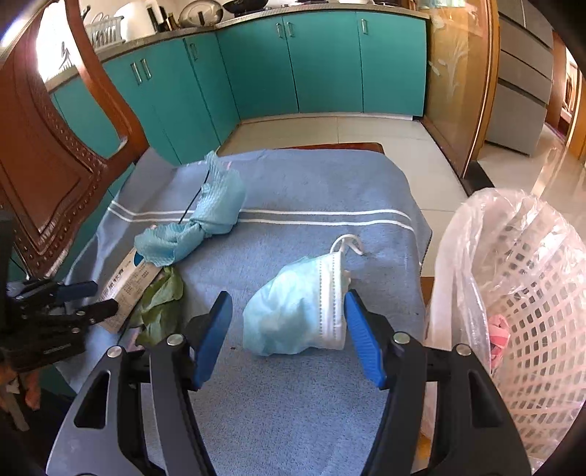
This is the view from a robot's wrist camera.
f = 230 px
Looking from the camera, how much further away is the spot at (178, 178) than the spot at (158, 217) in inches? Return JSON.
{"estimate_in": 1.9}
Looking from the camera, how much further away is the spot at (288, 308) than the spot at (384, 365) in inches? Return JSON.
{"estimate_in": 2.4}
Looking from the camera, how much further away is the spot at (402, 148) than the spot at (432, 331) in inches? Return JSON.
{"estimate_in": 36.7}
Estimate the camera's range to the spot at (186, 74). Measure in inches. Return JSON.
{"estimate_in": 30.5}
